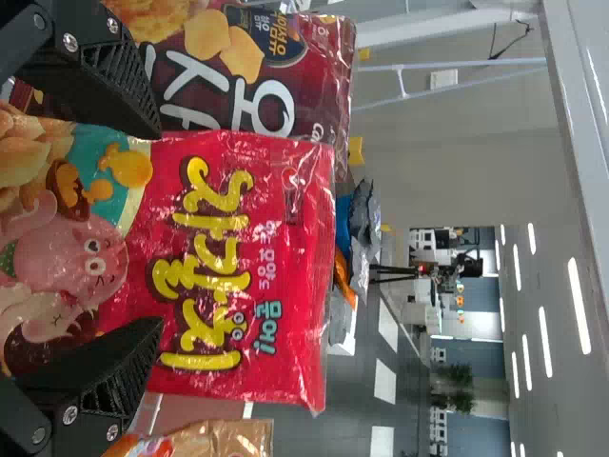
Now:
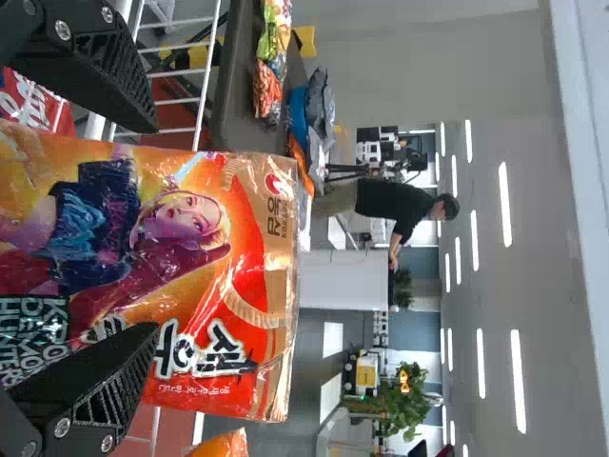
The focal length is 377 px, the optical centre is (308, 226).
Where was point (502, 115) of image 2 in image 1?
[565, 220]
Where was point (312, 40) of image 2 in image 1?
[360, 150]
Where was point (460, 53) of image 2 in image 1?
[512, 161]
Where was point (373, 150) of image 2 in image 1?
[427, 239]
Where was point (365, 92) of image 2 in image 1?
[414, 195]
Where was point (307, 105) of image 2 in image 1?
[351, 216]
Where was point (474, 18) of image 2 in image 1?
[525, 129]
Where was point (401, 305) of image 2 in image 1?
[461, 408]
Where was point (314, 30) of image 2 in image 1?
[362, 142]
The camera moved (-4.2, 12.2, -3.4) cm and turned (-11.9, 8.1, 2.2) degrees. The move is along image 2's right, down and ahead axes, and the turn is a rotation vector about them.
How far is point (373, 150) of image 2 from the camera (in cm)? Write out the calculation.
Same point in image 1: (427, 239)
Lens distortion: small
Without the rotation = (427, 239) rotated by (11.9, -8.1, -2.2) degrees = (371, 157)
Disparity in y = 157 - 150 = 7 px, too small to triangulate
Estimated depth ≈ 735.4 cm
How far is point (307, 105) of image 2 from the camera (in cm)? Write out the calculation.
Same point in image 1: (351, 216)
Lens distortion: small
Without the rotation = (351, 216) rotated by (11.9, -8.1, -2.2) degrees = (296, 136)
Disparity in y = 136 - 105 = 31 px
Pixels from centre = 136 - 226 = -90 px
Depth = (focal length * move down - pixels from centre * move ahead) / disparity = (377 * 12.2 - (-90) * (-3.4)) / 31 = (4599.4 - 306) / 31 = 4293.4 / 31 = 138.5 cm
